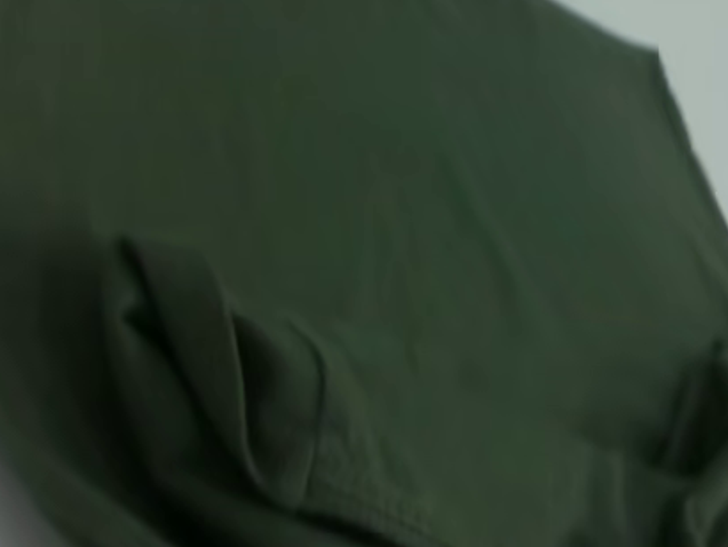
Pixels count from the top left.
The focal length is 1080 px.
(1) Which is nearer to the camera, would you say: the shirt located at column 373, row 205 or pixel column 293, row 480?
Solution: pixel column 293, row 480
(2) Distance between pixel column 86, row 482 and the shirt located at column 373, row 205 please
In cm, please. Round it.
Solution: 17 centimetres
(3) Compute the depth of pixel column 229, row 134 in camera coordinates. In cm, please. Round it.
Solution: 34 centimetres
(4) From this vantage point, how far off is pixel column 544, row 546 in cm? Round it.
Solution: 34 centimetres
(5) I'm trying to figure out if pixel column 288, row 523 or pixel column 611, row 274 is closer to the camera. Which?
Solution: pixel column 288, row 523
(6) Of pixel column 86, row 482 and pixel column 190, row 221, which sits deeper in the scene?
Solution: pixel column 190, row 221
